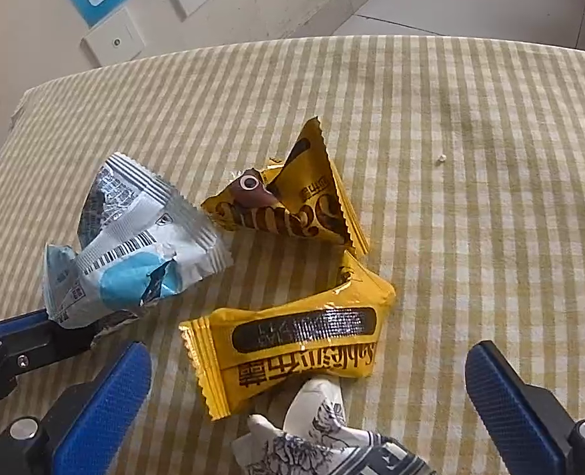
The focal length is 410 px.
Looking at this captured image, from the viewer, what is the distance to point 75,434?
70mm

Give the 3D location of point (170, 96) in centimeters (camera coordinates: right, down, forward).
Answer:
(-8.1, -9.3, 25.1)

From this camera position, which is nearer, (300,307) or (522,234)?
(300,307)

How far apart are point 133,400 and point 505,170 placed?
0.17 meters

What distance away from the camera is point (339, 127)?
20.1 centimetres

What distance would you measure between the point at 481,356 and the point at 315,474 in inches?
2.17

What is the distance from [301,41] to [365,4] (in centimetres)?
95.3

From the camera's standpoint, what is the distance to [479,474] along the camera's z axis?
113mm

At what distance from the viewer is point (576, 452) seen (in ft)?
0.19

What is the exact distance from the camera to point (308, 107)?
0.21 meters

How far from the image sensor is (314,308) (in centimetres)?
12.1

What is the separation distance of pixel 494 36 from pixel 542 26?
16.4cm

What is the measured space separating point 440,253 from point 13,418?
0.23 m

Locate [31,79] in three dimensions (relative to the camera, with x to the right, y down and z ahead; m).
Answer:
(-0.375, -0.223, 0.467)

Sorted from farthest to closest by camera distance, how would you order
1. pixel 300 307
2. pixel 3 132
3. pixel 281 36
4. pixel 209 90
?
pixel 281 36
pixel 3 132
pixel 209 90
pixel 300 307

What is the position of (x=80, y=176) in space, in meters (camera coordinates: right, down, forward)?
(-0.136, -0.038, 0.235)

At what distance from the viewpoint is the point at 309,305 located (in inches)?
4.76

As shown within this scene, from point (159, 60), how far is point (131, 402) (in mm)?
258

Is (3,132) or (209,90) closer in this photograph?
(209,90)

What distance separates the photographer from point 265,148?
20.6 cm

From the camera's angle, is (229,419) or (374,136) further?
(374,136)

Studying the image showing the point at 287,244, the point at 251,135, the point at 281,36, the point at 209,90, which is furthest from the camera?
the point at 281,36

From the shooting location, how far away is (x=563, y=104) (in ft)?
0.57
